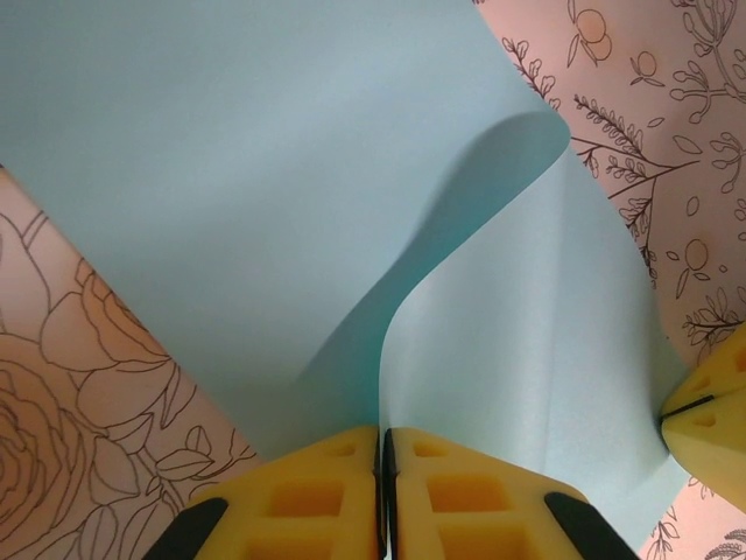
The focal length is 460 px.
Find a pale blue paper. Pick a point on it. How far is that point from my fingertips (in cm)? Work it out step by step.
Where the fingertips would meet: pixel (385, 447), depth ≈ 9.4 cm
Pale blue paper: pixel (262, 166), depth ≈ 8.9 cm
Ahead = object depth - fingertip depth = 8.9 - 9.4 = -0.5 cm
Right of the fingertips ≈ -2.4 cm
Down from the fingertips ≈ -5.7 cm
Straight-line distance = sqrt(ahead^2 + right^2 + down^2) = sqrt((-0.5)^2 + (-2.4)^2 + (-5.7)^2) = 6.2 cm
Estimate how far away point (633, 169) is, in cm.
12.1
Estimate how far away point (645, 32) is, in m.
0.123
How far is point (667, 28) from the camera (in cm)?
12.6
